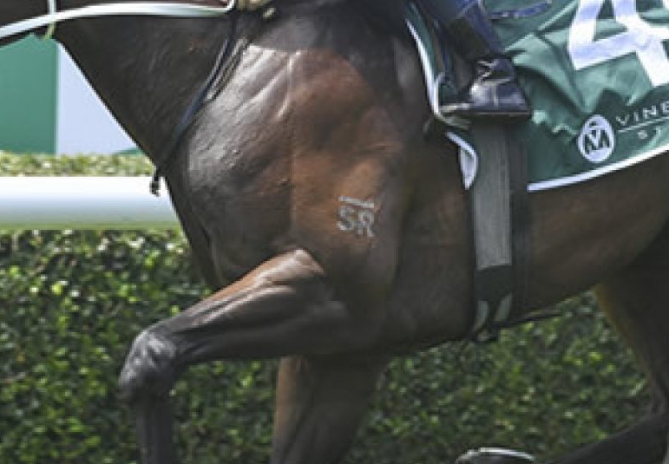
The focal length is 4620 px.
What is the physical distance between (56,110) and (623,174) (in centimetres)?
571

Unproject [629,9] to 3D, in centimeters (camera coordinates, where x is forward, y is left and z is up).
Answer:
(977, -62, 47)

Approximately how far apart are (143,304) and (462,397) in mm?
899

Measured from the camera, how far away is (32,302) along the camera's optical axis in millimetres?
11469

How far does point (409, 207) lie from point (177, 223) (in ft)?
5.45

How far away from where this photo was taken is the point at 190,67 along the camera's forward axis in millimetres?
9273

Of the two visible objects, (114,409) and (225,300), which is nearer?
(225,300)

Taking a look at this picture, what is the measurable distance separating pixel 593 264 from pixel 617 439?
727 millimetres

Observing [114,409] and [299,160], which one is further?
[114,409]

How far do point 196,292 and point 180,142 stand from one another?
8.24 ft

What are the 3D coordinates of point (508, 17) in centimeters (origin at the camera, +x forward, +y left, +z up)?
(965, -36, 45)

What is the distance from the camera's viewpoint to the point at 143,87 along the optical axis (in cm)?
929

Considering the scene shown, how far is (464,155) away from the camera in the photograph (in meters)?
9.29

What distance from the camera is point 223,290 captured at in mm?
9021

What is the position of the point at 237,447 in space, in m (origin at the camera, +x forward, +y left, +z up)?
(11.70, 0.24, -0.55)

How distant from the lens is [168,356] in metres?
8.73

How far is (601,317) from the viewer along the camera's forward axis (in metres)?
12.0

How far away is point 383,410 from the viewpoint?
1188 centimetres

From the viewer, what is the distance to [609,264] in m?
9.64

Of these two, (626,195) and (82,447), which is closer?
(626,195)

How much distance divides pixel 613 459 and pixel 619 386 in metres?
1.83
